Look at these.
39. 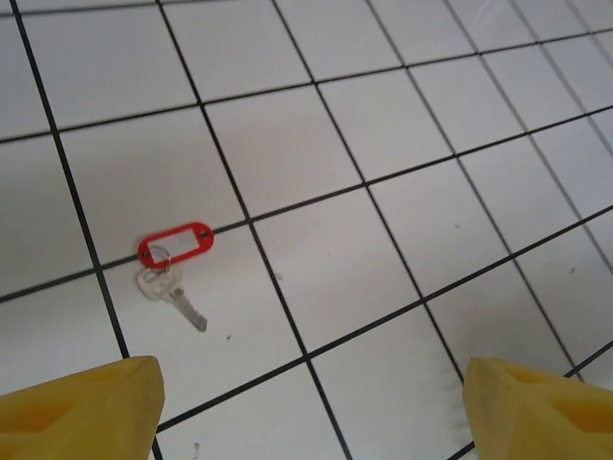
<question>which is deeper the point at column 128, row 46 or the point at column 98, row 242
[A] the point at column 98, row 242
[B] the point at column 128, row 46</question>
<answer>B</answer>
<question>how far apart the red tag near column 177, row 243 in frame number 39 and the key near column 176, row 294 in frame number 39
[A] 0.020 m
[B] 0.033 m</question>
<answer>B</answer>
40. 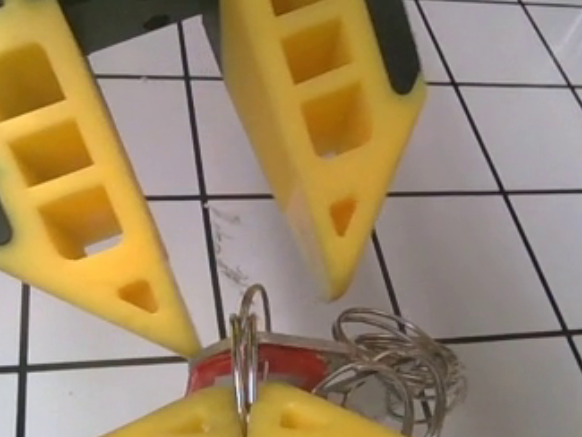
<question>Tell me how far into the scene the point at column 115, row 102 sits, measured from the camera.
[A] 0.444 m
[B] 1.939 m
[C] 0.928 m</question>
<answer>A</answer>
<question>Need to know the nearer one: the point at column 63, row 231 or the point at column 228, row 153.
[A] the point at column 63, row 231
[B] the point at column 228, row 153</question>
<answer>A</answer>
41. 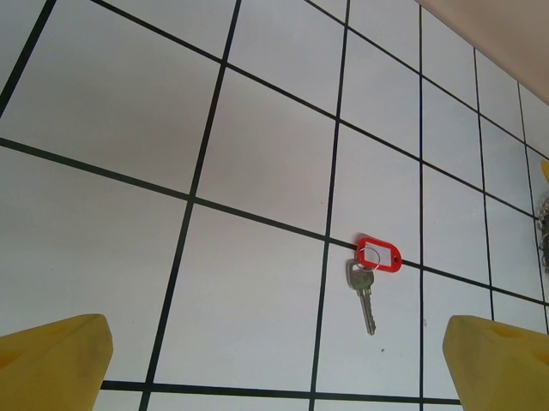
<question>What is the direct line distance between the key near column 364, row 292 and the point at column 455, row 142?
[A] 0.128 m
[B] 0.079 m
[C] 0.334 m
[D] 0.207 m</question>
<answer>D</answer>
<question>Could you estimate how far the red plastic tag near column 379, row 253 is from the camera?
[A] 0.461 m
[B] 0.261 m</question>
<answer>B</answer>
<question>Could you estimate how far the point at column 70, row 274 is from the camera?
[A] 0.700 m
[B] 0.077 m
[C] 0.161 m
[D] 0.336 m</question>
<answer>C</answer>
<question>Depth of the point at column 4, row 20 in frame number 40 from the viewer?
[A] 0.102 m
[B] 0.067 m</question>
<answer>A</answer>
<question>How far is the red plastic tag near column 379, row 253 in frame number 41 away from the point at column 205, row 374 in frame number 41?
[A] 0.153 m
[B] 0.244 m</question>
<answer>A</answer>
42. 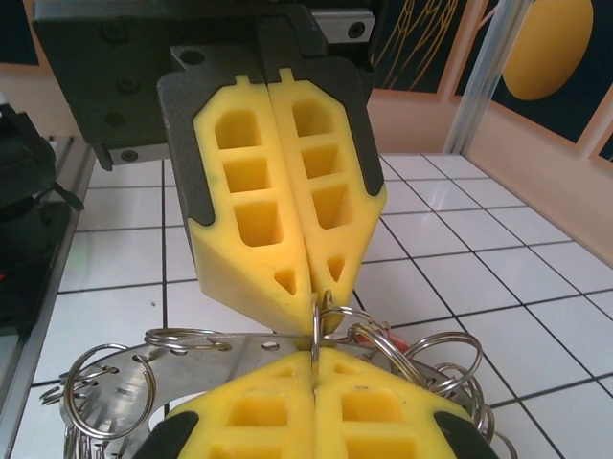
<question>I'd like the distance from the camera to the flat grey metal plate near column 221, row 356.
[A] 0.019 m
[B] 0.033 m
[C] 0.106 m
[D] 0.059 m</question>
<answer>C</answer>
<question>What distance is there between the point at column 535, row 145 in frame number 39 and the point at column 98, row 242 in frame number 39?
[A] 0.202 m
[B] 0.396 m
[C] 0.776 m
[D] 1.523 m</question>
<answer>B</answer>
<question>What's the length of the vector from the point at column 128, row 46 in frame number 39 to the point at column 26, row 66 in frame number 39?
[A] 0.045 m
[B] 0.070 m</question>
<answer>B</answer>
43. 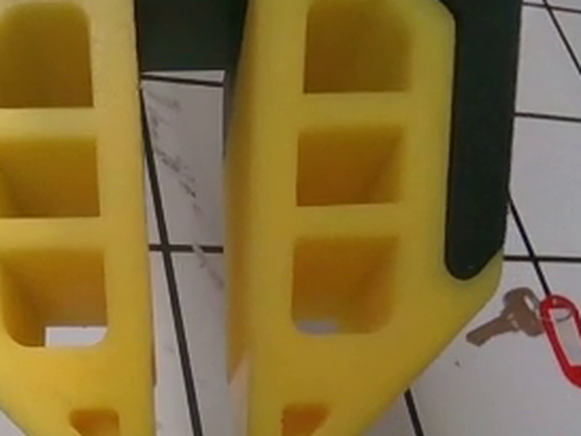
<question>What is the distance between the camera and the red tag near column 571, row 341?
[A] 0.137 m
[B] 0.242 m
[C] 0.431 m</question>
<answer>C</answer>
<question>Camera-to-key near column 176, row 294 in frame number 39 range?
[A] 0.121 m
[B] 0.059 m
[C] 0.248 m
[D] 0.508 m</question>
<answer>C</answer>
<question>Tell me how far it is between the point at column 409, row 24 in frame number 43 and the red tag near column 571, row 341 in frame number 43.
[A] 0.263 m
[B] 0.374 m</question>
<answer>B</answer>
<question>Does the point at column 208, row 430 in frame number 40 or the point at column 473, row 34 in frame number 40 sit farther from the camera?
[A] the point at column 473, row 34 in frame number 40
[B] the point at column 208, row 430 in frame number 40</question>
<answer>A</answer>
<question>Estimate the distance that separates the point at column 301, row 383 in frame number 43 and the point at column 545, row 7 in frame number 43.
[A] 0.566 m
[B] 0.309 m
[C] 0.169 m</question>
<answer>A</answer>
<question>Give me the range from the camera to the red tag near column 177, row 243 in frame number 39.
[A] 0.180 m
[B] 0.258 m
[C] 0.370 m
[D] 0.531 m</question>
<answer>B</answer>
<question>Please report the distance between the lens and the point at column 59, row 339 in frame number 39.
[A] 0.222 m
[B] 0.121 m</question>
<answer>A</answer>
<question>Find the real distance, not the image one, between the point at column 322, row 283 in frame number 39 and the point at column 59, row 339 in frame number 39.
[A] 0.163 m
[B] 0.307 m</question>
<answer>A</answer>
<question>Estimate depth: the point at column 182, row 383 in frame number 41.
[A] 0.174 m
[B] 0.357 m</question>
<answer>A</answer>
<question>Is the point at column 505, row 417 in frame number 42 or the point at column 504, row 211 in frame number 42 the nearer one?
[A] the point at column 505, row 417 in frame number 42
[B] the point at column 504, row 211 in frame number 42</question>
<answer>A</answer>
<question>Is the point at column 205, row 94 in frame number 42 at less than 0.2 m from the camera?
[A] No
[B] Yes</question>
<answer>B</answer>
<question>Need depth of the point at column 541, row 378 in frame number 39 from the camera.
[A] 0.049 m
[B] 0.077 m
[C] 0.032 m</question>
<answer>B</answer>
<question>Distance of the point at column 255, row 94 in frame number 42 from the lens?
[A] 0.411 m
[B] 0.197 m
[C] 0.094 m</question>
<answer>C</answer>
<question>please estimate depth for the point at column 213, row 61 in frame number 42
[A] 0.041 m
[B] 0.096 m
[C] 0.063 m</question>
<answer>B</answer>
